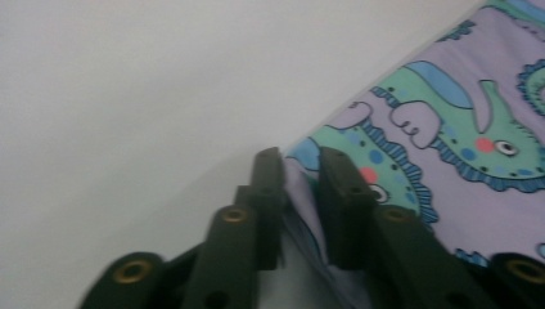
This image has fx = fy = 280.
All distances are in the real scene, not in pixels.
The distance from the spot at pixel column 342, row 94 to the spot at pixel column 469, row 180 is 6.6 cm.
Looking at the spot at pixel column 413, row 119 and the spot at pixel column 363, row 251, the camera sits closer to the spot at pixel column 363, row 251.
Looking at the spot at pixel column 469, row 180 and the spot at pixel column 433, row 59, the camera sits closer to the spot at pixel column 469, row 180.
The depth of the spot at pixel column 342, row 94 is 13.8 cm.
The distance from the camera to the spot at pixel column 494, row 53 is 15.5 cm.
Measured point to point, the spot at pixel column 363, row 251 and the spot at pixel column 433, row 59 are 12.1 cm apart.
